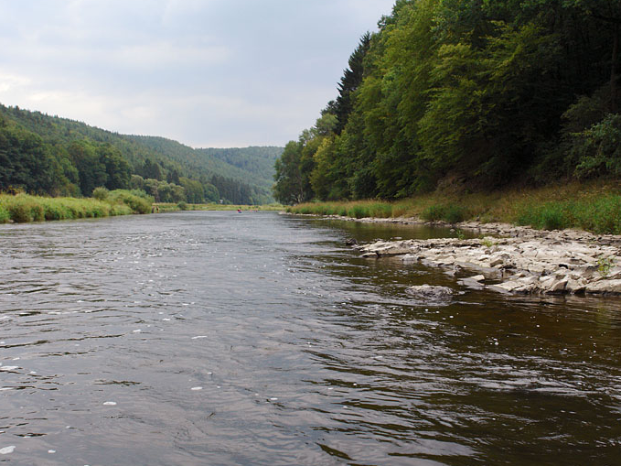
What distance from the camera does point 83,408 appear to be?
4.26m

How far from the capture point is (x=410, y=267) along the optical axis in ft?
42.3

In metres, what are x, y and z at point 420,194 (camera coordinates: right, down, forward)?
(9.71, -3.38, 40.31)

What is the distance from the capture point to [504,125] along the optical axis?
29.3 meters

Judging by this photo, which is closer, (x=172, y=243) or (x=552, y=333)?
(x=552, y=333)

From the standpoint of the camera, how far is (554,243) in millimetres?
15106

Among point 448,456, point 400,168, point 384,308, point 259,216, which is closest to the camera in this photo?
point 448,456

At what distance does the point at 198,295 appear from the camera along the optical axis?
368 inches

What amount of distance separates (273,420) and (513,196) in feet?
86.2

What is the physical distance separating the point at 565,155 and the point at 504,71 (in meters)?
5.70

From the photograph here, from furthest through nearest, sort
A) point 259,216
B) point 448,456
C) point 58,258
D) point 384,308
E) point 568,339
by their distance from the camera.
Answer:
point 259,216 > point 58,258 > point 384,308 > point 568,339 > point 448,456

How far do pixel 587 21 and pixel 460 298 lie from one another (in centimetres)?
2498

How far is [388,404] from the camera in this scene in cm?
427

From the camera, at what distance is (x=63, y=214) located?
1673 inches

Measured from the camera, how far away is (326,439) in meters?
3.65

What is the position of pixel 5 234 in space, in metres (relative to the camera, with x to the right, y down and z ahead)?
(-15.53, 0.10, 24.05)

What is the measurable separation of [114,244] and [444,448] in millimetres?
19211

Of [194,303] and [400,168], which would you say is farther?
[400,168]

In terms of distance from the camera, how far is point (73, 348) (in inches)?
236

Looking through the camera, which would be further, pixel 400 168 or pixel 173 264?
pixel 400 168

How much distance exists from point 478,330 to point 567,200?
58.5ft

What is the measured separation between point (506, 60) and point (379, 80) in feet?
84.5

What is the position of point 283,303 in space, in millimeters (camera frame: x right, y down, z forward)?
(-503, 1313, 8579)
